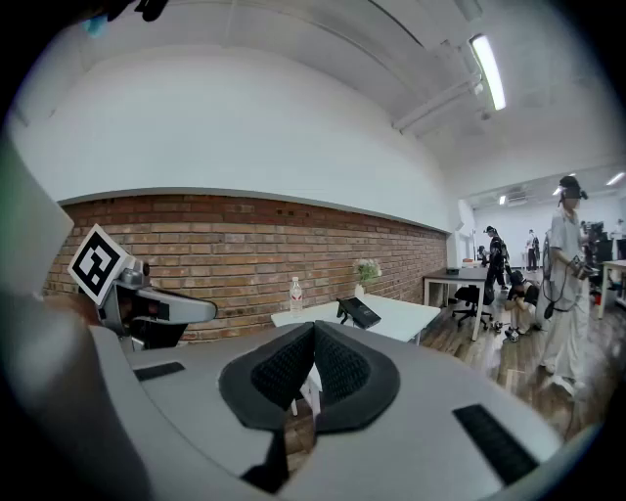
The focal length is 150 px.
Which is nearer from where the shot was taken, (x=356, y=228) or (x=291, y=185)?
(x=291, y=185)

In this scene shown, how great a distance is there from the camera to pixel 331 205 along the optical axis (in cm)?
99.1

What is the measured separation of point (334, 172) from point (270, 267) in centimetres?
76.9

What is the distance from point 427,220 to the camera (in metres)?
1.650

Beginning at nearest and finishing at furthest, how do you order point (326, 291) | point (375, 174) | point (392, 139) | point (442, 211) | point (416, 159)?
1. point (326, 291)
2. point (375, 174)
3. point (392, 139)
4. point (416, 159)
5. point (442, 211)

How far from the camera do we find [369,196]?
3.632 feet

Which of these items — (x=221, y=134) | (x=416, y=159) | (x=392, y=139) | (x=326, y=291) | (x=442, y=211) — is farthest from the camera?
(x=442, y=211)

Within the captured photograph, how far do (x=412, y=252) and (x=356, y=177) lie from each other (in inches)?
47.70

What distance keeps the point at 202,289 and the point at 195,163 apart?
66.0cm

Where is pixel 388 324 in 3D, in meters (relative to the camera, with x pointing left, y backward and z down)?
(-0.359, -0.621, 0.360)

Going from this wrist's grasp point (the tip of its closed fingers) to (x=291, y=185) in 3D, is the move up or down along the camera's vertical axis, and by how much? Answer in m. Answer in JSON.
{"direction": "up", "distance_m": 0.424}

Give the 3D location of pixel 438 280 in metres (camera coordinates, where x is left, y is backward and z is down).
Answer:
(-1.626, -1.572, 0.403)

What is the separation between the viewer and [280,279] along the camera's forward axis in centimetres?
88.0

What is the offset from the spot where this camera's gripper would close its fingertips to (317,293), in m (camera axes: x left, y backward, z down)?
(-0.029, -0.883, 0.246)

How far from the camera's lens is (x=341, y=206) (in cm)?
101.2

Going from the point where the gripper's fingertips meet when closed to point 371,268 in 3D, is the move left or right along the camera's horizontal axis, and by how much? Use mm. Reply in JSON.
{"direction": "right", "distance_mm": 393}

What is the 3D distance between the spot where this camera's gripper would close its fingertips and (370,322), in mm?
633

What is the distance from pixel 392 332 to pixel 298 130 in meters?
1.303

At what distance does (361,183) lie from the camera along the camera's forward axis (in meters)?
1.080

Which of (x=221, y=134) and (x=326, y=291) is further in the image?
(x=326, y=291)

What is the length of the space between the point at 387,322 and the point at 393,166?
4.994 ft

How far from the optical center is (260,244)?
842mm

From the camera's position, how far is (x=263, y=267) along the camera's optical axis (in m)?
0.840

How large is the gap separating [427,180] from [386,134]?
103.2 centimetres

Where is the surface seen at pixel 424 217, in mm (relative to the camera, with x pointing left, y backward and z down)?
(-1388, -1593, -403)

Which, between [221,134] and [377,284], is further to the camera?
[377,284]

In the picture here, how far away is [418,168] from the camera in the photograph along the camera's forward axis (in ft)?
5.539
